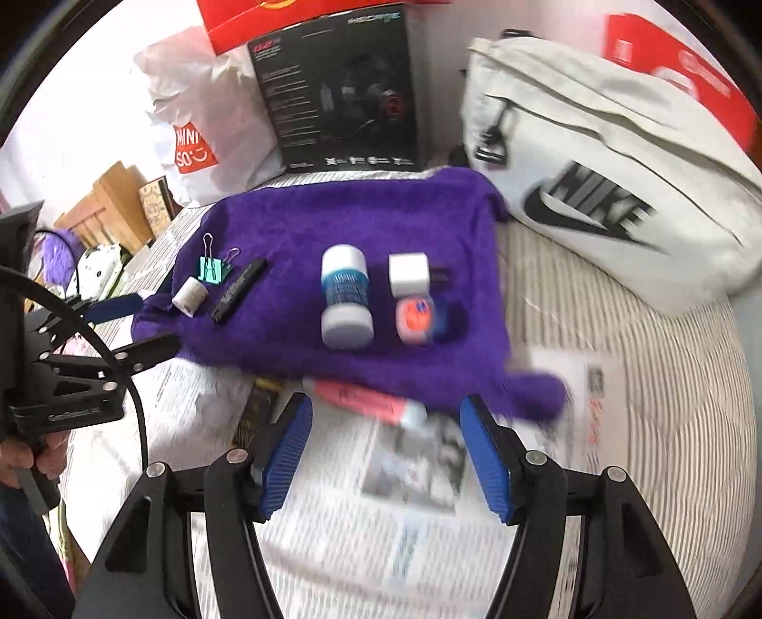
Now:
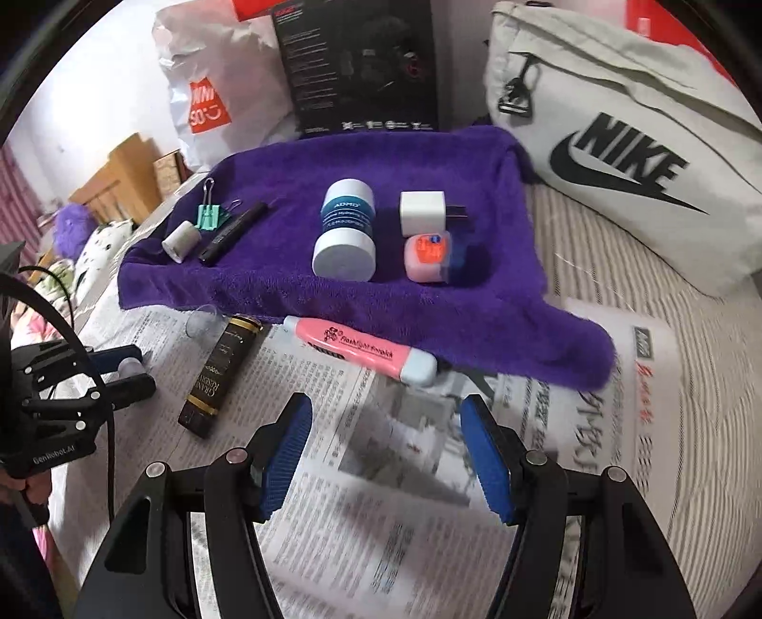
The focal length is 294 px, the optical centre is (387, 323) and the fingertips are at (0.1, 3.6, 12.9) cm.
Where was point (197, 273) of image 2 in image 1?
[212, 331]
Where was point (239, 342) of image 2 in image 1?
[267, 402]
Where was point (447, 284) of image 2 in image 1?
[432, 343]
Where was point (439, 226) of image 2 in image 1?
[424, 289]
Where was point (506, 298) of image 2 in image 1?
[478, 361]
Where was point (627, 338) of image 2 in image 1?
[582, 378]
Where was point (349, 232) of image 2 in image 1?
[350, 308]
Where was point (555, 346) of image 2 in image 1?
[514, 400]
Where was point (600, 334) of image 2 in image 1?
[554, 385]
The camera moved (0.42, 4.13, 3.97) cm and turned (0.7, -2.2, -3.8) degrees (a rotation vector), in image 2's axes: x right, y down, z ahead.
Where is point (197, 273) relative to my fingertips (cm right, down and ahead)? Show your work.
In image 1: (212, 331)
Lens distortion: too large to triangulate
Depth ≈ 15.9 cm
Right of the camera ≈ -12.3 cm
Down from the camera ≈ -3.3 cm
From the fingertips = (right, down, depth) − fingertips = (-12.3, -3.3, 15.9) − (0.1, 3.6, 12.9) = (-12.4, -6.9, 3.0) cm
Between the fingers? no
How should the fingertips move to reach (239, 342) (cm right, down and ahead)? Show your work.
In image 1: (267, 402)
Lens distortion: too large to triangulate
Depth ≈ 15.7 cm
Right of the camera ≈ -8.7 cm
Down from the camera ≈ 1.1 cm
From the fingertips = (right, down, depth) − fingertips = (-8.7, 1.1, 15.7) − (0.1, 3.6, 12.9) = (-8.8, -2.5, 2.8) cm
Between the fingers? no
